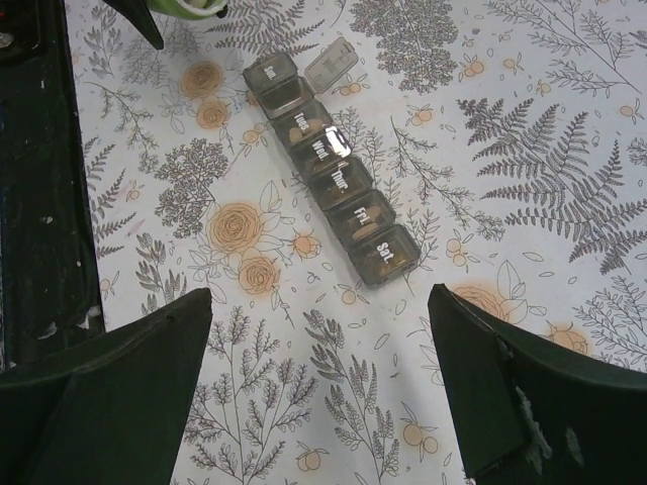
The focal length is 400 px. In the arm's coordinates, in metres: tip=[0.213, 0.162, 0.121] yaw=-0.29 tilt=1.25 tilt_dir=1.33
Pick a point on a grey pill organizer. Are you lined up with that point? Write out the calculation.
Grey pill organizer: pixel (382, 250)
Spot straight below the gripper: (344, 340)
Gap right in the picture ≈ 0.027 m
Gap up in the picture ≈ 0.051 m
Picture right, in the arm's axes = (cos(yaw), sin(yaw)) = (cos(-0.29), sin(-0.29)) = (0.958, -0.286)
Picture up, in the arm's axes = (-sin(yaw), cos(yaw)) = (0.286, 0.958)
Move = gap right × picture right + gap up × picture up = 0.027 × (0.958, -0.286) + 0.051 × (0.286, 0.958) = (0.040, 0.041) m
New position = tip + move = (0.213, 0.162) + (0.040, 0.041) = (0.253, 0.203) m
Length of the move = √(0.040² + 0.041²) = 0.057 m
Lined up (within 0.02 m)? 0.057 ≥ 0.02, so no
